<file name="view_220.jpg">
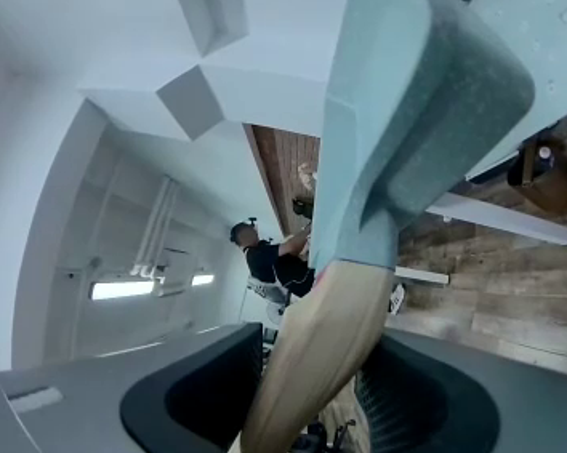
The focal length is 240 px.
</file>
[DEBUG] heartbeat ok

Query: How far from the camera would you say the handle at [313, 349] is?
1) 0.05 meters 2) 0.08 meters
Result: 2
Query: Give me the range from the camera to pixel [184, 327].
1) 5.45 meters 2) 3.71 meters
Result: 1
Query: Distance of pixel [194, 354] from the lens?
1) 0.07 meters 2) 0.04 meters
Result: 1
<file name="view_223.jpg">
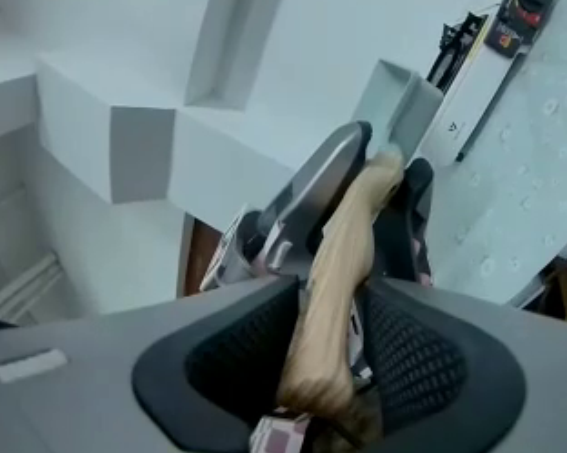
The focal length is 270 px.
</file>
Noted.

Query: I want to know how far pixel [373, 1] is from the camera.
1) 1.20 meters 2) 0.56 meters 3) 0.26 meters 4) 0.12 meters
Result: 2
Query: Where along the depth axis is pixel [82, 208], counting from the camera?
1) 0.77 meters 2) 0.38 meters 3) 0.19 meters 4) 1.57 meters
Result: 4
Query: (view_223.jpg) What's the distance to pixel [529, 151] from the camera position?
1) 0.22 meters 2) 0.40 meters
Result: 1
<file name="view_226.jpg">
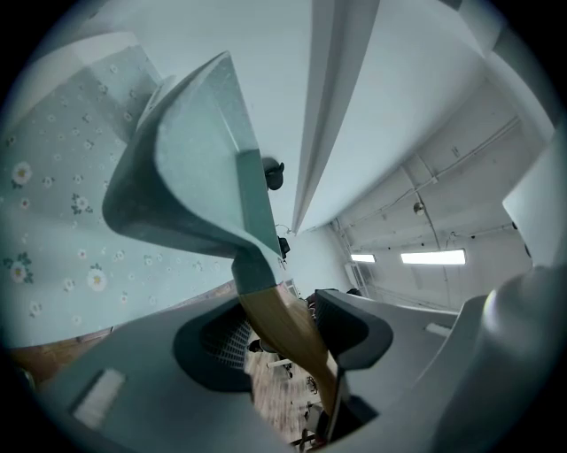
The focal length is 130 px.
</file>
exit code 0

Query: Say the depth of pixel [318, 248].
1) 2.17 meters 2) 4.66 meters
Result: 2
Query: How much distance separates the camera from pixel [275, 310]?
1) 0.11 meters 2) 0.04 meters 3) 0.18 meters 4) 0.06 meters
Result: 4
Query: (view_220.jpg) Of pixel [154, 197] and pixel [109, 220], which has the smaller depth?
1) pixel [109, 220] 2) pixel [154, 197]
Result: 1
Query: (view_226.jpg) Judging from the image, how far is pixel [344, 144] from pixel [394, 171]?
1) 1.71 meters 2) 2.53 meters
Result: 1
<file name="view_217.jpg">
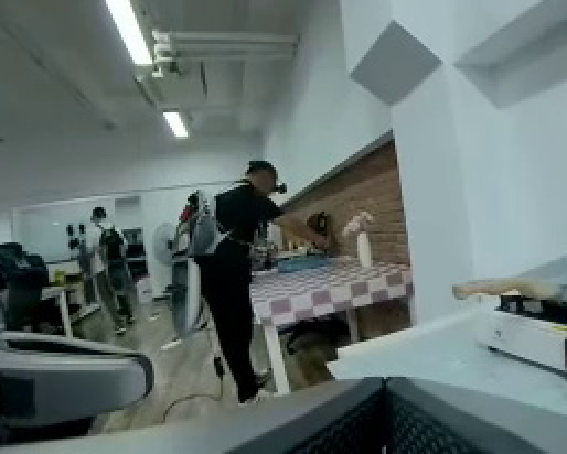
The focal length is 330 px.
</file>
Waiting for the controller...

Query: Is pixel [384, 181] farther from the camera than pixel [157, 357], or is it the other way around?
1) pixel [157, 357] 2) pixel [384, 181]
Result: 1
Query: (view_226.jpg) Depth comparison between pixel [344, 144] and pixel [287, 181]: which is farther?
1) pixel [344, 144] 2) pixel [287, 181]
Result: 2
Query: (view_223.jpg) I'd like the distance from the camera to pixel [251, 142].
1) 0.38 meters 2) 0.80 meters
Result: 2
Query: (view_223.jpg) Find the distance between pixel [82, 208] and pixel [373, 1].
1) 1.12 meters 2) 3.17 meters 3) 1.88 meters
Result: 3
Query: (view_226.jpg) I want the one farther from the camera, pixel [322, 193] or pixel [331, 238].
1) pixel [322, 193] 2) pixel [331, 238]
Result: 2
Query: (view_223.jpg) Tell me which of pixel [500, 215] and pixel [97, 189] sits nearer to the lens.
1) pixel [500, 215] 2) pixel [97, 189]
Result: 1
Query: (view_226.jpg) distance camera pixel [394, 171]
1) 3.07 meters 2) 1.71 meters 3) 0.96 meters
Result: 2
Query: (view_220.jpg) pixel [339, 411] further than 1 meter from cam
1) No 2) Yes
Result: 2
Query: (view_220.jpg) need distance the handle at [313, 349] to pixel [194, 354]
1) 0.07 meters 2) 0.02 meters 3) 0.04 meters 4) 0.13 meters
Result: 3
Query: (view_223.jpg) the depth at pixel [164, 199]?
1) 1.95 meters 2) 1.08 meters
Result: 2
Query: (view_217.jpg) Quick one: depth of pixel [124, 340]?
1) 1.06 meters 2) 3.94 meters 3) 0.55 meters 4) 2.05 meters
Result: 2
